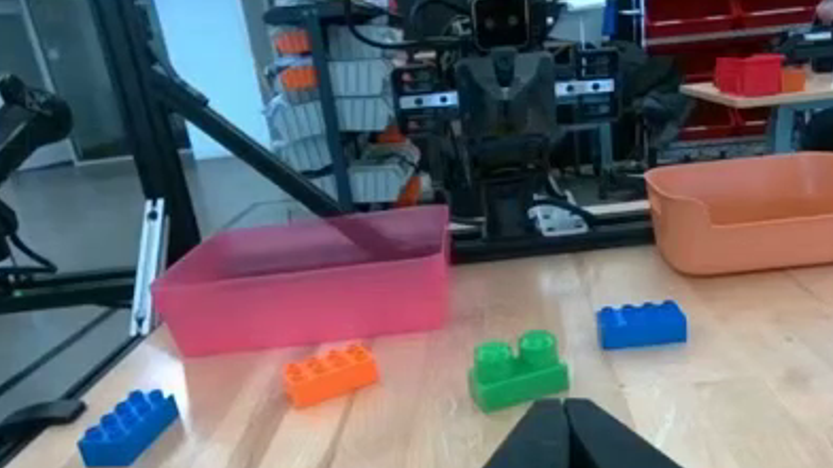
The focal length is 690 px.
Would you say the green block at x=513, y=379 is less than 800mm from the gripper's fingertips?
yes
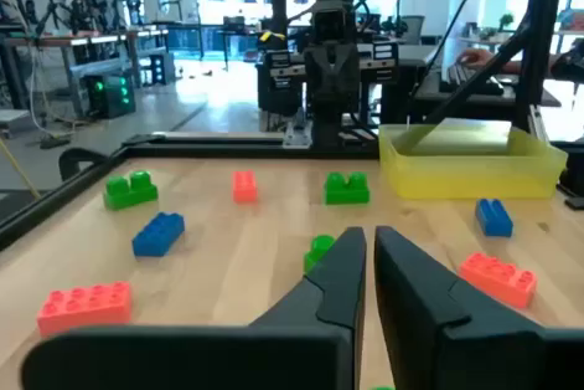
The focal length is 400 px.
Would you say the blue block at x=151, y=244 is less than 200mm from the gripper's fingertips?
no
